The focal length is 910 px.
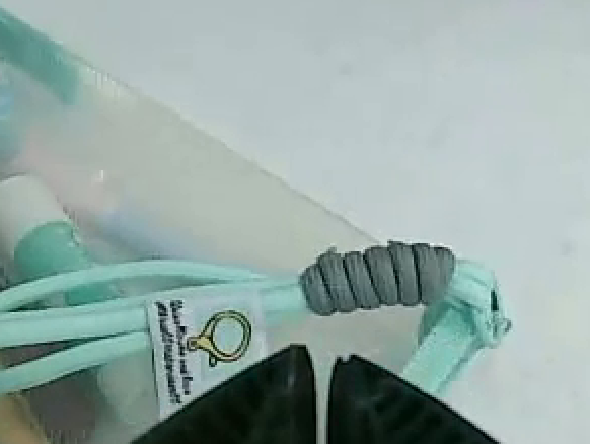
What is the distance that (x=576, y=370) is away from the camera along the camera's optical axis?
27.8cm

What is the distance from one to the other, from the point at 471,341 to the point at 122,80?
6.57 inches

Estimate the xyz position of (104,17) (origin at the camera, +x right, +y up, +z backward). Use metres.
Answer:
(-0.075, 0.081, -0.371)

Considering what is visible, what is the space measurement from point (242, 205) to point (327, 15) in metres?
0.110

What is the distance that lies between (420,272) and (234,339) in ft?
0.156

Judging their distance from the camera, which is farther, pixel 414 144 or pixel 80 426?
pixel 414 144

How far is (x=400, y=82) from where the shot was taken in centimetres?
35.8

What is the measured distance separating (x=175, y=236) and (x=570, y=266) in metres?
0.133

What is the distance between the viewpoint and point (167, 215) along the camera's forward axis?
308mm

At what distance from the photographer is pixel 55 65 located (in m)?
0.349

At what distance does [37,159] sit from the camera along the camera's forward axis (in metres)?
0.322

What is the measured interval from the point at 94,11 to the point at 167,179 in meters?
0.094

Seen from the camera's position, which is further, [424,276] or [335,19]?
[335,19]

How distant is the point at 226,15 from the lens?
14.84 inches

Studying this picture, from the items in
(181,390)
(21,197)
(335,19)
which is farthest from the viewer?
(335,19)

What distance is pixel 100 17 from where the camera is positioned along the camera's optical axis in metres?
0.371

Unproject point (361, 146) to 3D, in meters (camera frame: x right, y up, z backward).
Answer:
(0.025, 0.028, -0.335)

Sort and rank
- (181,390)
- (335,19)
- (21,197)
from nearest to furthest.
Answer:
(181,390) → (21,197) → (335,19)

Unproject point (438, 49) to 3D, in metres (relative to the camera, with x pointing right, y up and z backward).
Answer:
(0.059, 0.071, -0.372)

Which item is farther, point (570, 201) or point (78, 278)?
point (570, 201)

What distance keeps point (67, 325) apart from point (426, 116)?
0.173 metres

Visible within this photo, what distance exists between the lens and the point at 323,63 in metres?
0.362

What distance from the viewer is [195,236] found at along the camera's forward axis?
0.995 feet
